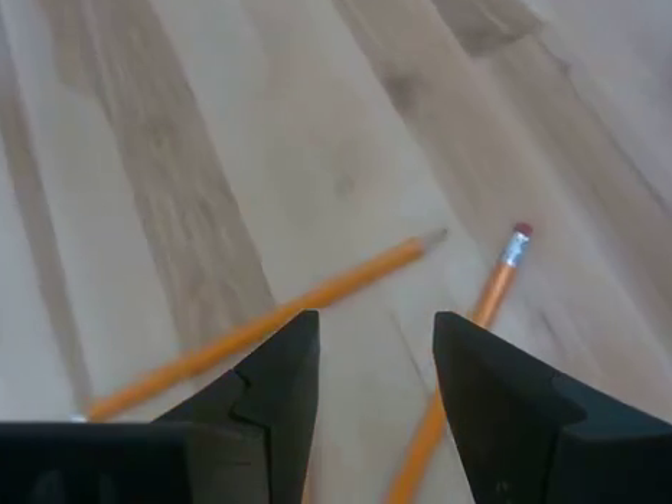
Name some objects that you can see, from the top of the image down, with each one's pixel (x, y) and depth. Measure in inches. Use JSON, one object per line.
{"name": "yellow pencil", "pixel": [411, 249], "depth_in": 7.8}
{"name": "yellow pencil", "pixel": [429, 434], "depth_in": 7.0}

